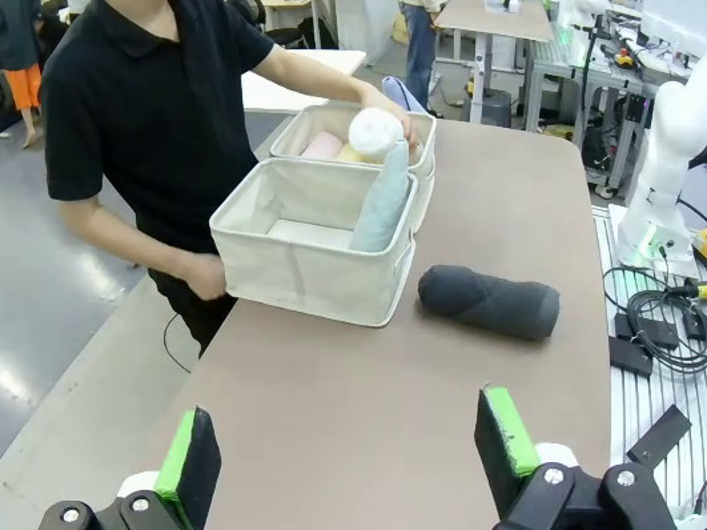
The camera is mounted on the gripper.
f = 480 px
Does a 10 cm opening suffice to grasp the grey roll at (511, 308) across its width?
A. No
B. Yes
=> B.
